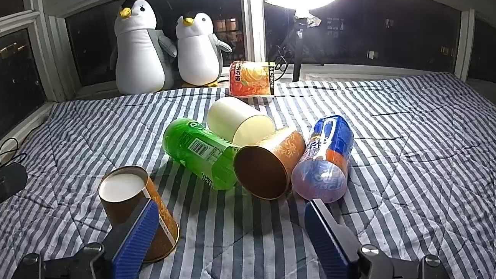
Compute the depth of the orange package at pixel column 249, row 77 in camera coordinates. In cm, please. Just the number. 49.0
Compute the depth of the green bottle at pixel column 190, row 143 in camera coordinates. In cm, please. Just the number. 30.8
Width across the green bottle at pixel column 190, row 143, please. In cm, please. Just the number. 5.7
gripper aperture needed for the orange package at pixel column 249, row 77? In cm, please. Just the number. 9.5
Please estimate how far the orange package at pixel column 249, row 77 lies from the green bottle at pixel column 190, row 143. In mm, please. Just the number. 245
